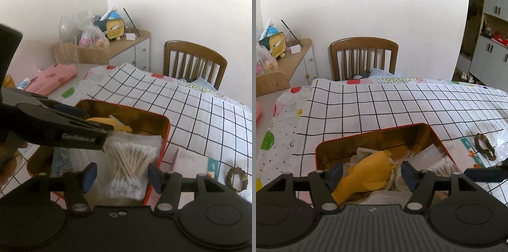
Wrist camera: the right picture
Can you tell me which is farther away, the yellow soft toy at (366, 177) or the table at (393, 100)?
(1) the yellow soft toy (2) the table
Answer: 2
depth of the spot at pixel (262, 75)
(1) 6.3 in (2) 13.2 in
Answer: 2
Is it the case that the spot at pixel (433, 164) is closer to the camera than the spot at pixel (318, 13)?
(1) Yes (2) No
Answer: 1
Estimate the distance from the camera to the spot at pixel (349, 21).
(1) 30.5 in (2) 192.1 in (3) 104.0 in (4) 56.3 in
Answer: 1
